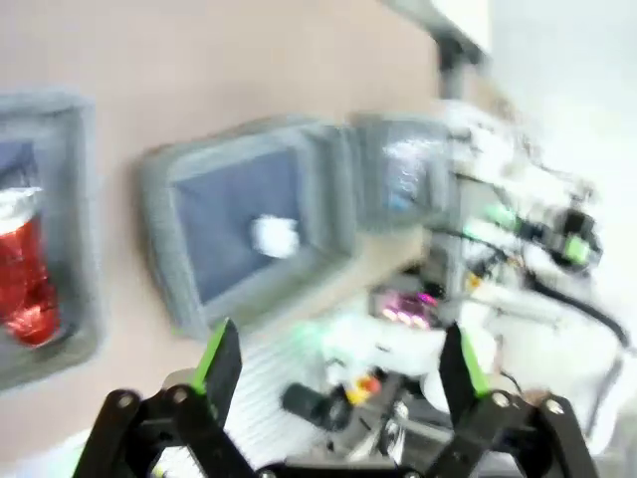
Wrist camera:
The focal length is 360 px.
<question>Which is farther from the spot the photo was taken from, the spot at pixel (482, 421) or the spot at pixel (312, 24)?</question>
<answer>The spot at pixel (312, 24)</answer>
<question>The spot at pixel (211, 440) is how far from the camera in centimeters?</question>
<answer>8.0 centimetres</answer>
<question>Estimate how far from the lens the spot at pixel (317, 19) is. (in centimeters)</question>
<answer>47.7 centimetres</answer>
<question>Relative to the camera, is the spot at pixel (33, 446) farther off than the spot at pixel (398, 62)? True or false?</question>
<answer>False</answer>
